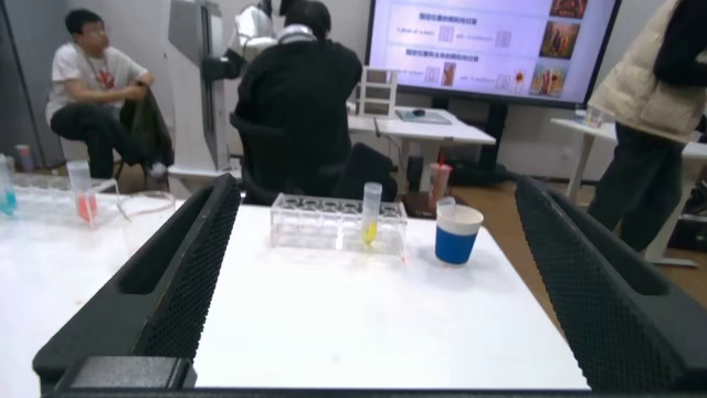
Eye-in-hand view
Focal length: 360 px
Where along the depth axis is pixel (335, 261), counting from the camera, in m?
Pixel (335, 261) sits about 0.617 meters away.
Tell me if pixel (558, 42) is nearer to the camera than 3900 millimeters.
yes
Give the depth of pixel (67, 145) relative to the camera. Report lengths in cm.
About 312.7 centimeters from the camera.
